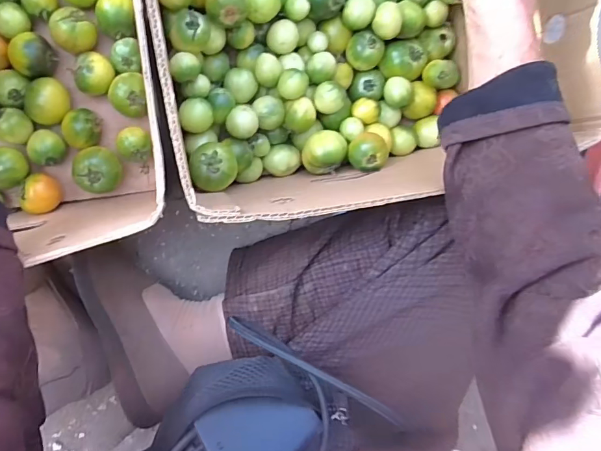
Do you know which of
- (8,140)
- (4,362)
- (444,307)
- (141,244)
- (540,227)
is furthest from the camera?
(141,244)

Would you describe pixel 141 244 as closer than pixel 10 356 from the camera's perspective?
No

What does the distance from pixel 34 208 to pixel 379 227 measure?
0.355m

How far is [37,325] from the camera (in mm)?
386

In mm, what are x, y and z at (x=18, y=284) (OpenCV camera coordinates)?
(-192, 41, 269)

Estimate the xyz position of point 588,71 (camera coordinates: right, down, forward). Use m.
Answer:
(0.233, -0.128, 0.390)

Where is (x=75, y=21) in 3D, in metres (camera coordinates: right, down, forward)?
(-0.230, -0.208, 0.400)

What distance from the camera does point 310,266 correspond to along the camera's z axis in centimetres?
43.8

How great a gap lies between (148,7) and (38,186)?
0.253 m

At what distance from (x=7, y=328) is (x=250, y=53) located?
1.172ft

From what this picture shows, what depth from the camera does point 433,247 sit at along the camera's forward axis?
0.393m

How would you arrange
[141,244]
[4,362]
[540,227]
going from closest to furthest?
[4,362]
[540,227]
[141,244]

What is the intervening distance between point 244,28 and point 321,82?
101 mm

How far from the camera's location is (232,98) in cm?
44.2

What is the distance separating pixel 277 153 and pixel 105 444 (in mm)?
425

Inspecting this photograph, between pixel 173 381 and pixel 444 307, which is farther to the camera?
pixel 173 381

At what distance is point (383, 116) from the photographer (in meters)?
0.517

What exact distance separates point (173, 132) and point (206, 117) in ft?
0.435

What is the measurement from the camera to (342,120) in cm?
49.8

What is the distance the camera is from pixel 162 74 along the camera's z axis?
0.925ft

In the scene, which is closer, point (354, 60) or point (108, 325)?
point (108, 325)

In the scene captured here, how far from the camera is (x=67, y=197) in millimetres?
464

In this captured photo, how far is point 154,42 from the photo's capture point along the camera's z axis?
0.908ft
